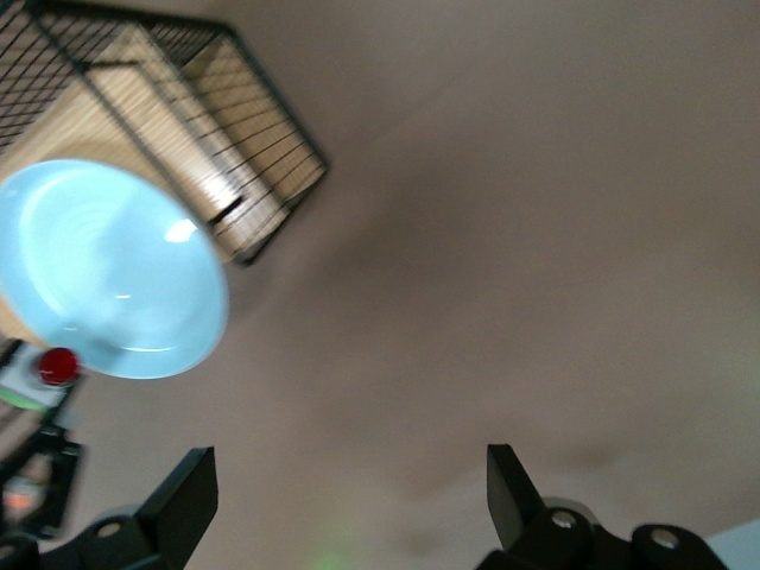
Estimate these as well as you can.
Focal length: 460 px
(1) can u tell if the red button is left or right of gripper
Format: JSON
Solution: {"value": "left"}
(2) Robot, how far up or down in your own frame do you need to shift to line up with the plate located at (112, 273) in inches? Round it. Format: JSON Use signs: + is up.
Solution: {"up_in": 2}
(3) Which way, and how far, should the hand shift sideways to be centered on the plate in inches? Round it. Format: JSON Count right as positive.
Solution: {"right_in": -8}
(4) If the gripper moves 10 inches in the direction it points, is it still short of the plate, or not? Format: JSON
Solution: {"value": false}
